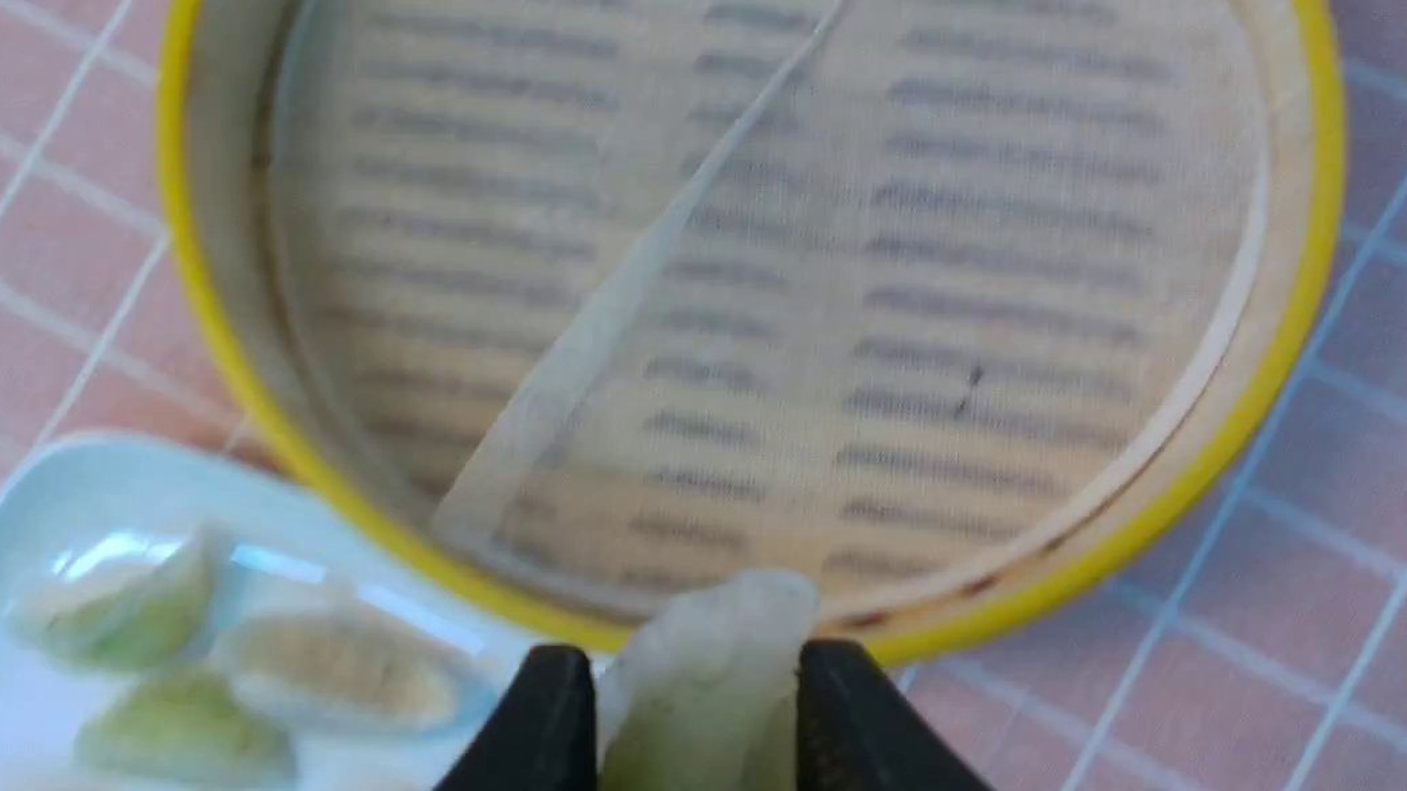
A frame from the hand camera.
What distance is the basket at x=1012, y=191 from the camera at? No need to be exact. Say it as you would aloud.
Twenty-eight centimetres
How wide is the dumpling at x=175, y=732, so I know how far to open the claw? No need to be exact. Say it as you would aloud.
Three centimetres
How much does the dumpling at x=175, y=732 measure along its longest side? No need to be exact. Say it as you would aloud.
Five centimetres
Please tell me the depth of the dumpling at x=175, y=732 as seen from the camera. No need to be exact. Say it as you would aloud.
Thirty centimetres
